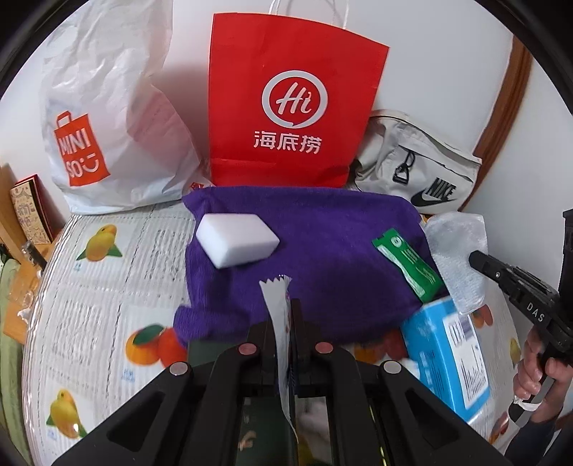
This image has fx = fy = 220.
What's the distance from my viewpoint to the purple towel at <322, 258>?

28.0 centimeters.

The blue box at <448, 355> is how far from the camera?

16.0 centimeters.

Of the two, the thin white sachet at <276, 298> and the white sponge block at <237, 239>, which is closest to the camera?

The thin white sachet.

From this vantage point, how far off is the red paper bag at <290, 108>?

24.5 centimeters.

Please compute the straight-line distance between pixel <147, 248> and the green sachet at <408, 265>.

36.2 centimeters.

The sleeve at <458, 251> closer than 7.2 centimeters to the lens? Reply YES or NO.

NO.

